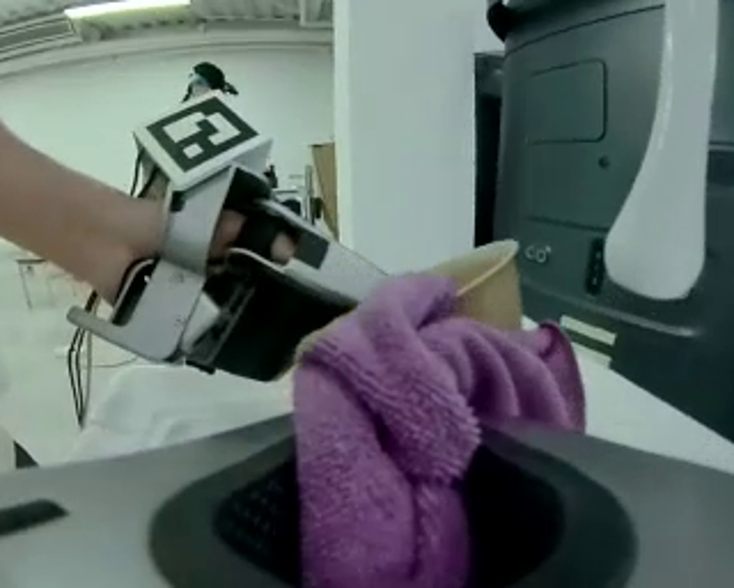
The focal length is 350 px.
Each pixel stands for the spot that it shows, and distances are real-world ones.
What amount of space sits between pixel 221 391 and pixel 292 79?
3.383 meters

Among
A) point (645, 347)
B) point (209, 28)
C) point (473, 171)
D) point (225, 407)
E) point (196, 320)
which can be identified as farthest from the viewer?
point (209, 28)

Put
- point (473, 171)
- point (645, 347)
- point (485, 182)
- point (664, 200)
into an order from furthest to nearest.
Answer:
1. point (485, 182)
2. point (473, 171)
3. point (645, 347)
4. point (664, 200)

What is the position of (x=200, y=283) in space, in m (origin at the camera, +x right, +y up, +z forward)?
(-0.087, 0.004, 0.174)

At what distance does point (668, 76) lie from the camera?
2.42 inches

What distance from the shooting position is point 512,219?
586mm

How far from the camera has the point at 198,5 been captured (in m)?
2.292

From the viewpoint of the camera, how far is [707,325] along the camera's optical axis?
32.0cm

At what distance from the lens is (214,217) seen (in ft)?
0.544

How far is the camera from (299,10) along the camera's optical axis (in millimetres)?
2476

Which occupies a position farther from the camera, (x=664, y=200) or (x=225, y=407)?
(x=225, y=407)

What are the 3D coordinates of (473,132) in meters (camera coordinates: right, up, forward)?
(0.192, 0.290, 0.559)

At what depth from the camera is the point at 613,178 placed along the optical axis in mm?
389

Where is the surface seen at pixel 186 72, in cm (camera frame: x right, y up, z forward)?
(-181.3, 207.9, 275.4)

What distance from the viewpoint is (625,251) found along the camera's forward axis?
8.5 centimetres

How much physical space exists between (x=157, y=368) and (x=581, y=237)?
587 mm

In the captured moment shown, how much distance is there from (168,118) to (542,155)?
52.7cm

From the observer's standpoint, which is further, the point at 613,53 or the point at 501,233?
the point at 501,233

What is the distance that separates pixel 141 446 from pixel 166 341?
184mm

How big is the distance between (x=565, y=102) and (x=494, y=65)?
1.466ft

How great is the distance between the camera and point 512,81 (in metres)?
0.507

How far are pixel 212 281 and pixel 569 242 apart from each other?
50.0 centimetres
